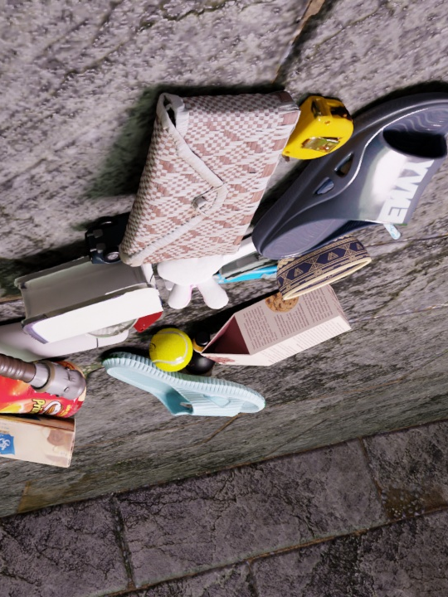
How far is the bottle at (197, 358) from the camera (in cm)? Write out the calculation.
Edges: (207, 331), (197, 375)
True span ≈ 7.3 cm
Span in the image = √((207 - 197)² + (375 - 331)²) = 45 px
Focal length ≈ 760 px
Distance from the camera = focal length × true span / span in the image = 760 × 7.3 / 45 = 123.3 cm
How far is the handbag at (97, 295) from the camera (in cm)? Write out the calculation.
Edges: (23, 329), (157, 290)
True span ≈ 15.8 cm
Span in the image = √((157 - 23)² + (329 - 290)²) = 140 px
Distance from the camera = focal length × true span / span in the image = 760 × 15.8 / 140 = 85.8 cm
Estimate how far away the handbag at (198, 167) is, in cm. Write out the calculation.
Edges: (121, 259), (291, 97)
True span ≈ 20.6 cm
Span in the image = √((291 - 121)² + (259 - 97)²) = 235 px
Distance from the camera = focal length × true span / span in the image = 760 × 20.6 / 235 = 66.6 cm
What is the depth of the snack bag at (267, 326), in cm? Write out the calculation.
Edges: (205, 356), (337, 297)
True span ≈ 21.6 cm
Span in the image = √((337 - 205)² + (356 - 297)²) = 145 px
Distance from the camera = focal length × true span / span in the image = 760 × 21.6 / 145 = 113.2 cm
